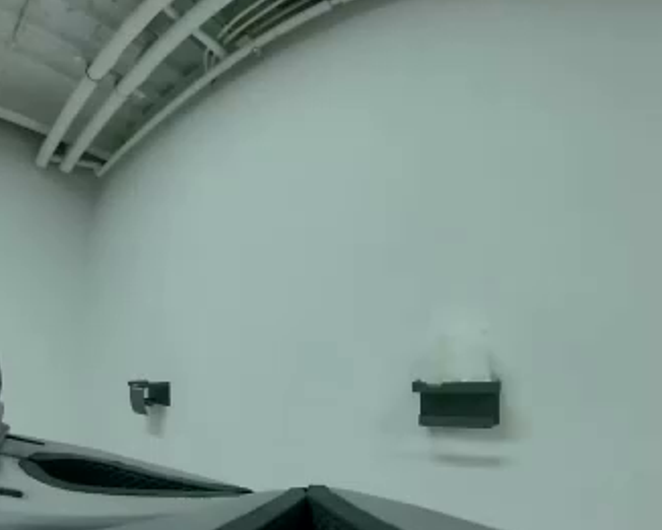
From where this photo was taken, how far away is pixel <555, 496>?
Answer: Approx. 43.5 centimeters.
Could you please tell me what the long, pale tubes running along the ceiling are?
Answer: Pipes
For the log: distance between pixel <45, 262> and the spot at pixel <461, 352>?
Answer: Approx. 246.0 centimeters.
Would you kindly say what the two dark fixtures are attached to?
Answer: The pale wall
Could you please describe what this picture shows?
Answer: A plain, pale wall with two dark fixtures mounted on it, pipes along the ceiling at the upper left, and part of a grey and black device along the bottom edge.
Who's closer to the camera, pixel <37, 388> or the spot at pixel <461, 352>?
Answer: The spot at pixel <461, 352>.
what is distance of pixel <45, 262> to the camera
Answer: Approx. 163.9 centimeters.
